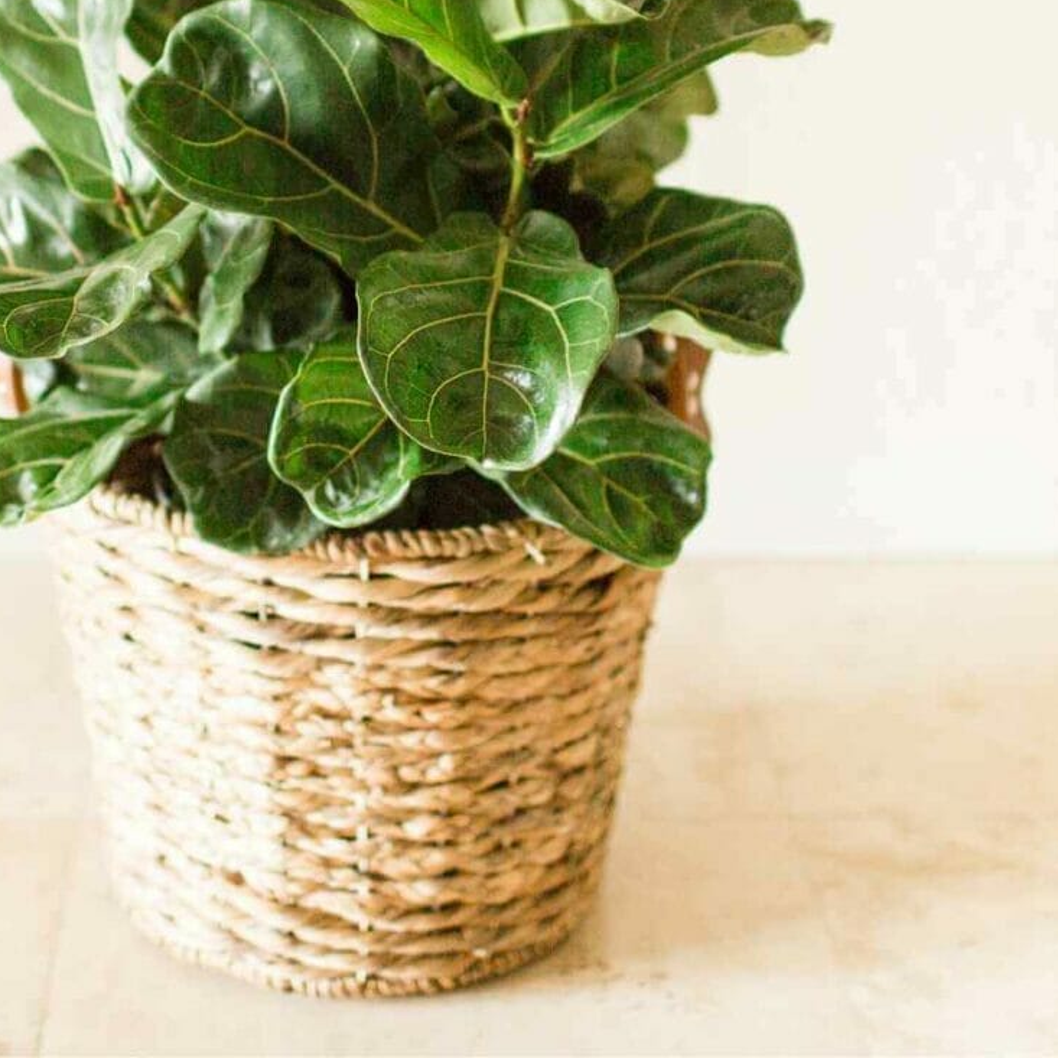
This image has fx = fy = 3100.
Input: The wicker basket @ (354, 742) is how far from the green leaf @ (292, 127)?
Output: 0.32 m
Input: Camera distance of the potted plant @ (355, 324)?
Output: 1.56 m
Input: Please tell me the depth of point (419, 511) as seen from the camera.
Output: 1.58 m
Input: Range to the wicker basket @ (354, 742)?
Output: 1.56 m
Input: Depth to the green leaf @ (292, 127), please.
Output: 1.48 m
Input: How far away from the viewer does point (266, 508) sit?
Output: 1.51 m
Input: Distance of point (846, 806) from the lens?
Output: 1.87 m
